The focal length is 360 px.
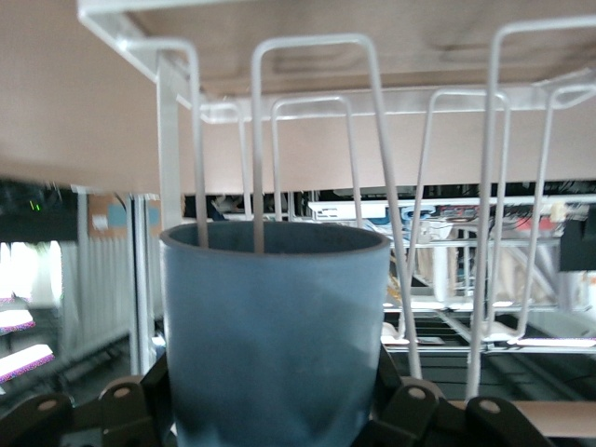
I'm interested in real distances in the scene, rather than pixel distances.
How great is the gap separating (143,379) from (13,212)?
734 millimetres

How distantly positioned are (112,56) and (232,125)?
0.130 metres

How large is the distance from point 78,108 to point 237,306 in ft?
0.771

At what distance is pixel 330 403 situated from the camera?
96 millimetres

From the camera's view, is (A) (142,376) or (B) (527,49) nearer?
(A) (142,376)

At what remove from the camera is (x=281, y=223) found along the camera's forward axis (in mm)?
154

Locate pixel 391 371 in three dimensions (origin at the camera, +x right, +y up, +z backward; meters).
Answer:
(0.032, -0.050, -0.125)

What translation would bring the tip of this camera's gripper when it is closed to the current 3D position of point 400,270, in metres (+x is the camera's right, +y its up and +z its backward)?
(0.062, 0.040, -0.022)

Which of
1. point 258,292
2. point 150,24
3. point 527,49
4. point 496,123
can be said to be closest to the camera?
point 258,292

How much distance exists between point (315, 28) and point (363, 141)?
0.728 feet

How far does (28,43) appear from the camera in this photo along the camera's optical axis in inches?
6.23

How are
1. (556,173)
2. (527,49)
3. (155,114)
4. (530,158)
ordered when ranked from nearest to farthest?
1. (527,49)
2. (155,114)
3. (530,158)
4. (556,173)

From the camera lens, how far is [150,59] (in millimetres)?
153

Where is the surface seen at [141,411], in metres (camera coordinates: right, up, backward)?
(-0.043, -0.050, -0.096)

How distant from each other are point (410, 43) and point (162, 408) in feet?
0.596

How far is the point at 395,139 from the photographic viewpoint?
0.362 meters

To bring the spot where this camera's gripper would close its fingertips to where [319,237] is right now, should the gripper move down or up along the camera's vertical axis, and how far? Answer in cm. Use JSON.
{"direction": "up", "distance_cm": 5.8}

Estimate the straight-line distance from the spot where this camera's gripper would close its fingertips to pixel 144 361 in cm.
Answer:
79.7

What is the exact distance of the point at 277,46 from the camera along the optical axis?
0.155 metres

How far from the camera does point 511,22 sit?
150mm

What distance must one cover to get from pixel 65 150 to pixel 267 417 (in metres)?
0.391

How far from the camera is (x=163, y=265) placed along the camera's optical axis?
0.102 m

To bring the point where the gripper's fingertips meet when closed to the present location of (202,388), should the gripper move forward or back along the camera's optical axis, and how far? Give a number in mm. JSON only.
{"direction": "back", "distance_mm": 70}

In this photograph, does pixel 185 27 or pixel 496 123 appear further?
pixel 496 123

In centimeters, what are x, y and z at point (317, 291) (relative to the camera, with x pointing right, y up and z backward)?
(0.4, -1.5, -8.6)

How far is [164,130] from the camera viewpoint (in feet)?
0.552

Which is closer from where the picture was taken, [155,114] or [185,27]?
[185,27]
